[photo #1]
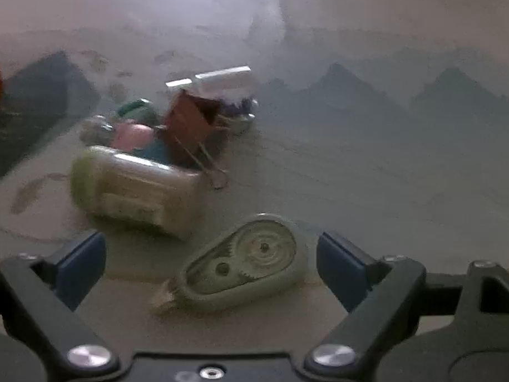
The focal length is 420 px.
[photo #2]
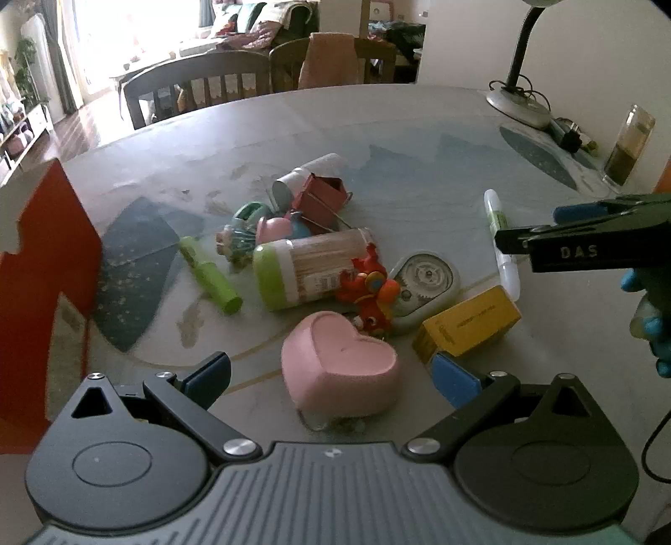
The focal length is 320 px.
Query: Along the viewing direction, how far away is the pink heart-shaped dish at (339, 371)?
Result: 15.6 centimeters
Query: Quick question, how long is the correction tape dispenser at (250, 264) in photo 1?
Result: 10.1 centimeters
